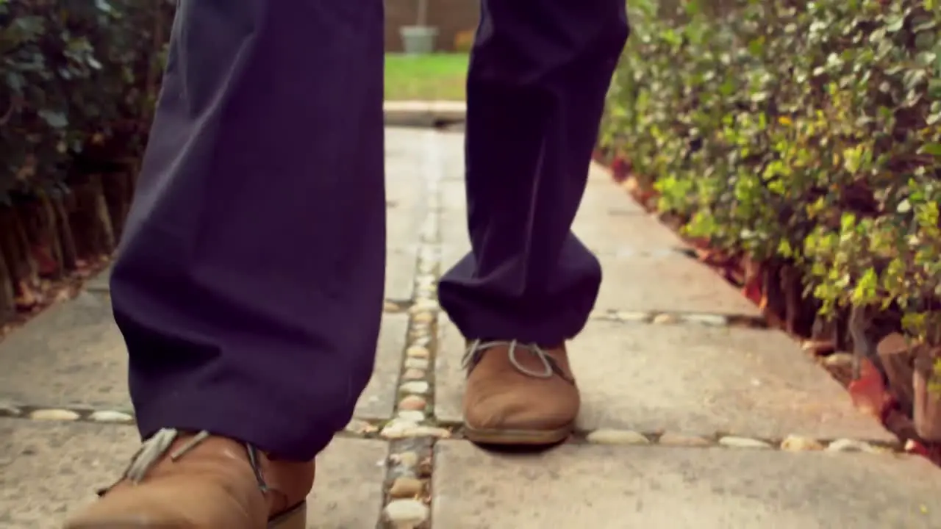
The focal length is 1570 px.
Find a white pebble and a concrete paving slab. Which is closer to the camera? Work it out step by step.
White pebble: pixel (617, 437), depth: about 136.6 cm
Concrete paving slab: pixel (687, 382), depth: about 150.6 cm
Comparison: 136.6 < 150.6
Closer: white pebble
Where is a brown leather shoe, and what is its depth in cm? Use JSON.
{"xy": [201, 488], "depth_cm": 101.9}
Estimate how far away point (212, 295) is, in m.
1.05
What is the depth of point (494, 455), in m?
1.32
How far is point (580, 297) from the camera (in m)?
1.40
